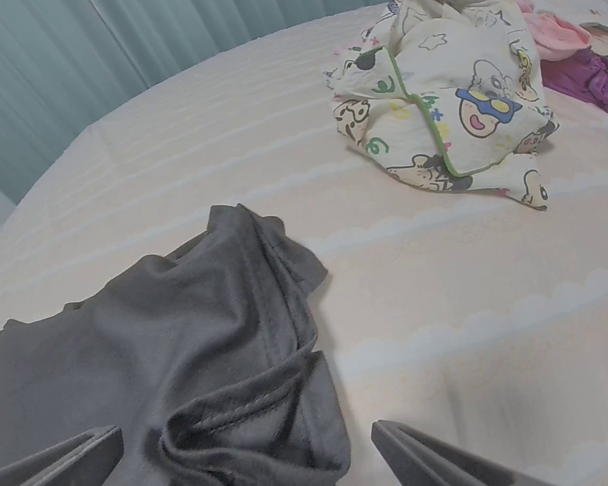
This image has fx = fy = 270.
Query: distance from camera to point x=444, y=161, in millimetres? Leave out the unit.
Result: 173
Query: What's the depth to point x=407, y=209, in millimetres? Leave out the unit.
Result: 186
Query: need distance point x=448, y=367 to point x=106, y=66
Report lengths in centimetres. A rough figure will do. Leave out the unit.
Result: 183
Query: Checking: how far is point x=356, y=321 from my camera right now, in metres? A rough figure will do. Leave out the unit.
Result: 0.14
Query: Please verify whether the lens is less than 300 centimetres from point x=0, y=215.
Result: yes
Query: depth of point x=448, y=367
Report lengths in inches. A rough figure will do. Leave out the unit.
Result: 5
